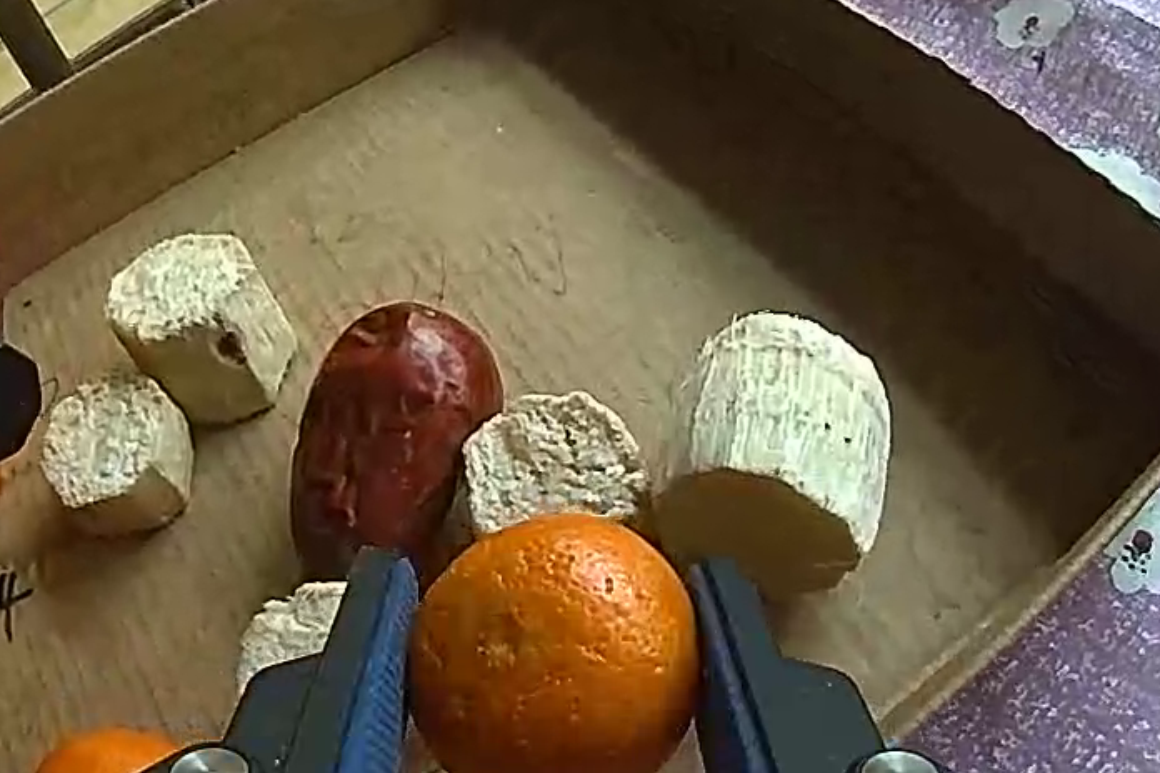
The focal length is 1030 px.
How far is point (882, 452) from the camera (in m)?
0.144
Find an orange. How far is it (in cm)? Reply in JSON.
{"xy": [550, 663], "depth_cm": 10.0}
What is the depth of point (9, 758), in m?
0.153
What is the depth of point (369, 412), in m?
0.156
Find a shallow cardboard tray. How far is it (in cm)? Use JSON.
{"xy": [540, 107], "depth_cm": 23.5}
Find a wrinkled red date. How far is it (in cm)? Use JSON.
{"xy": [402, 393], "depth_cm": 15.6}
